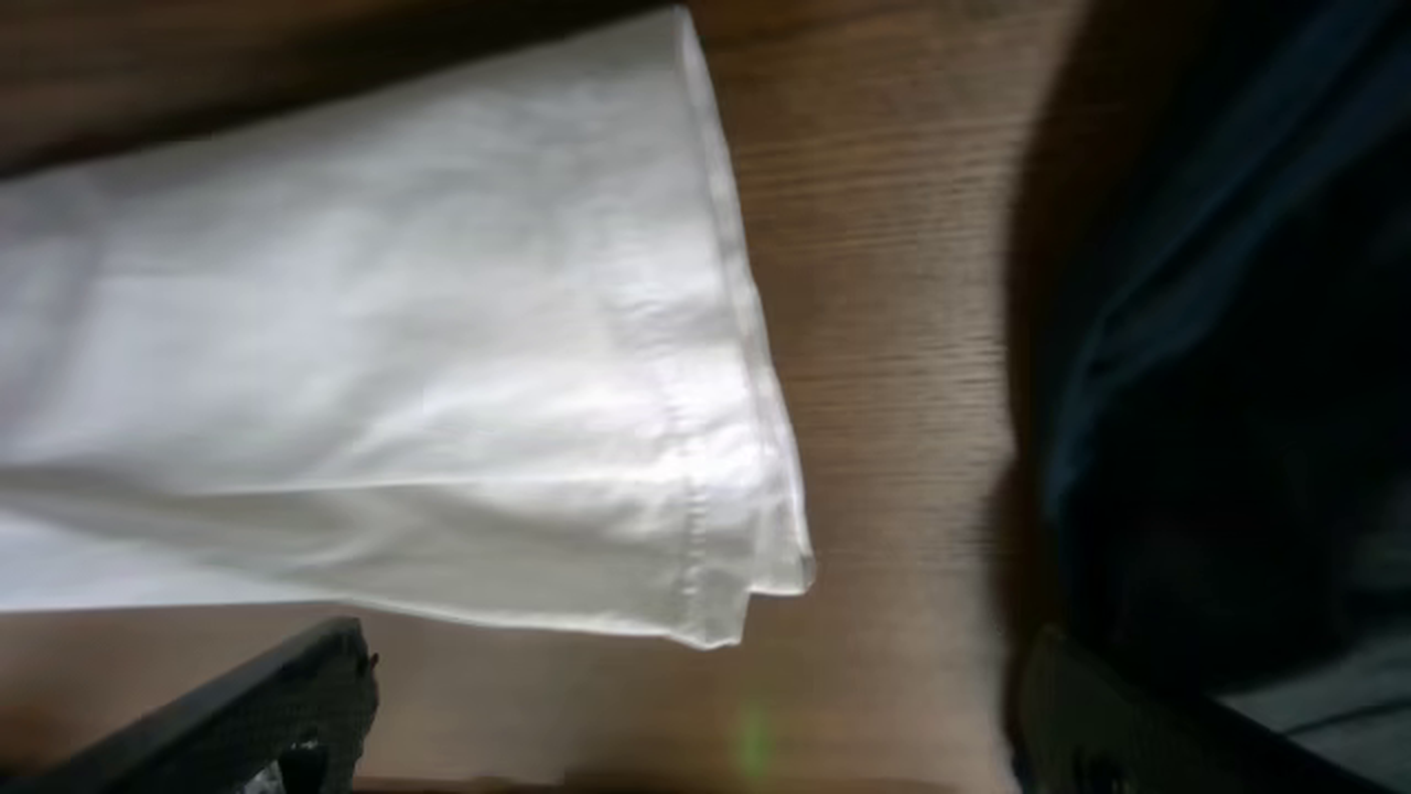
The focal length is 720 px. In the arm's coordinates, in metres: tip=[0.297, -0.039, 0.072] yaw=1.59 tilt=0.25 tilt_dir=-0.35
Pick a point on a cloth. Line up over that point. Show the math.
Cloth: at (389, 387)
Going straight down, the gripper lands at: (734, 327)
Error right in the picture ≈ -0.084 m
Error up in the picture ≈ -0.021 m
Picture right, in the arm's axes = (cos(yaw), sin(yaw)) = (cos(1.59), sin(1.59)) = (-0.019, 1.000)
Picture up, in the arm's axes = (-sin(yaw), cos(yaw)) = (-1.000, -0.019)
Move = error right · picture right + error up · picture up = -0.084 · (-0.019, 1.000) + (-0.021) · (-1.000, -0.019) = (0.023, -0.084) m
Goal = tip + move = (0.297, -0.039) + (0.023, -0.084) = (0.320, -0.123) m
Length of the move = √(0.023² + (-0.084)²) = 0.087 m
Lined up before moving (within 0.02 m)? 0.087 ≥ 0.02, so no
